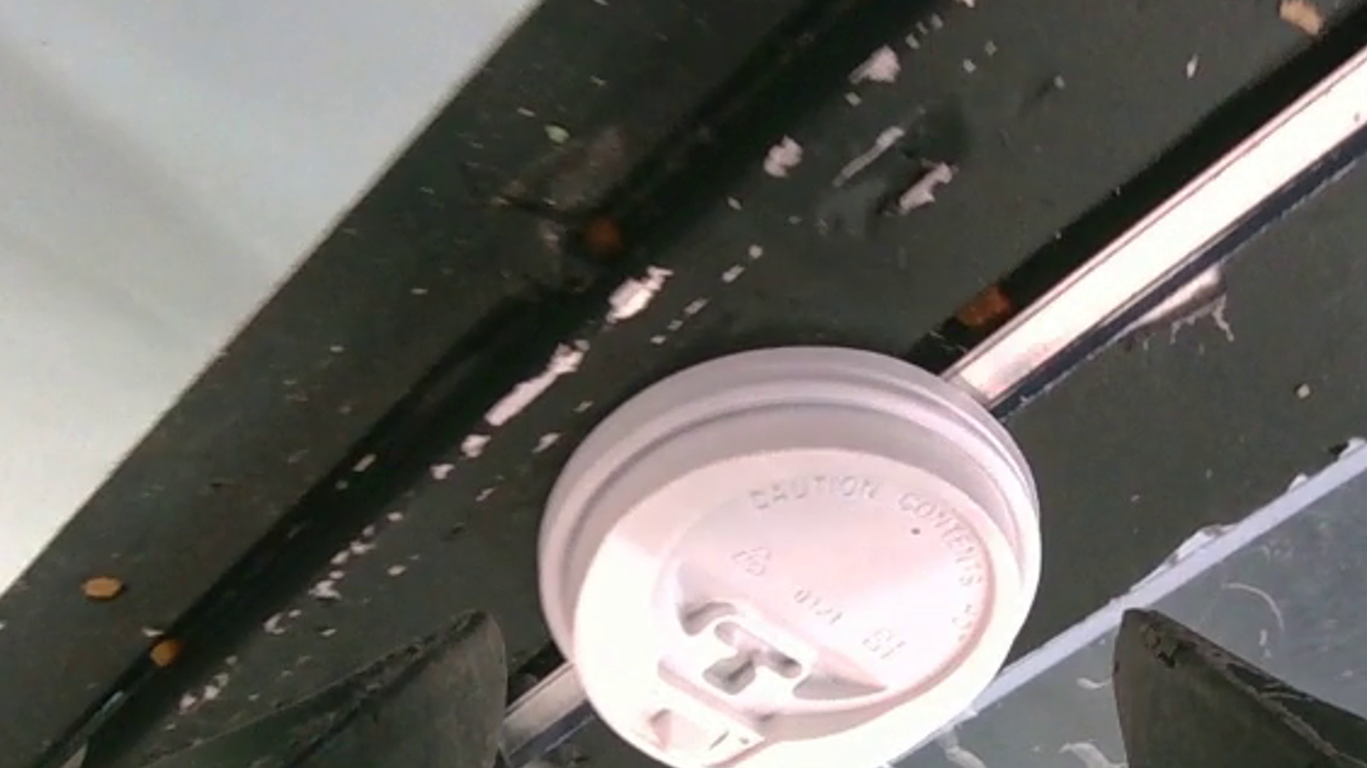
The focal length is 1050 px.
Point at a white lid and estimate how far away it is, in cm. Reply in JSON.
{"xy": [795, 531], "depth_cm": 17.3}
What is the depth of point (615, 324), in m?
0.162
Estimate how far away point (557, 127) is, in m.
0.148
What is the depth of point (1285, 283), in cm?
17.2
